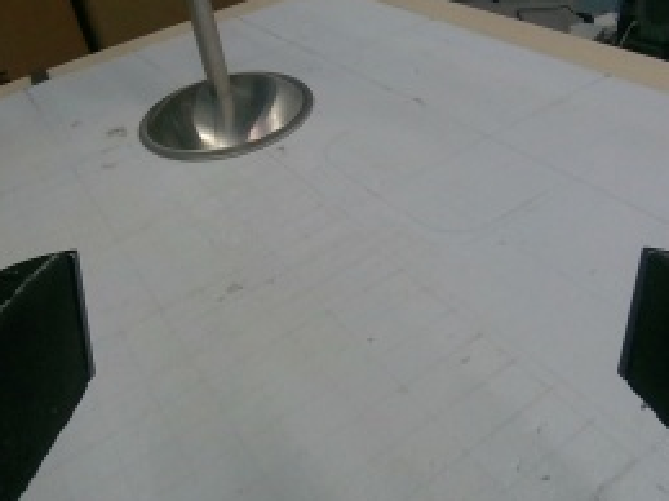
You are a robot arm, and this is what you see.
Query: Depth of the point at x=463, y=378 from the viewer (cm)? Answer in a sentence.
Result: That's 25.0 cm.
Query: Guess how far the point at x=47, y=311 is from the lens. (Unit: cm) Answer in a sentence.
Result: It's 7.9 cm away.
Query: Which one's further back, the point at x=161, y=73 or the point at x=590, y=388? Answer in a sentence.
Result: The point at x=161, y=73 is further away.
Query: Checking: how far is the point at x=3, y=179 from my camera right now (cm)? Answer in a sentence.
Result: That's 42.4 cm.
Query: how far is the point at x=11, y=411 from the point at x=463, y=378 in real life
(Unit: cm) Answer in a sentence.
Result: That's roughly 20.9 cm.
Query: Less than 4.5 cm from the camera: is that where the point at x=14, y=450 is? Write 1 for yes and 0 for no.
Result: 0
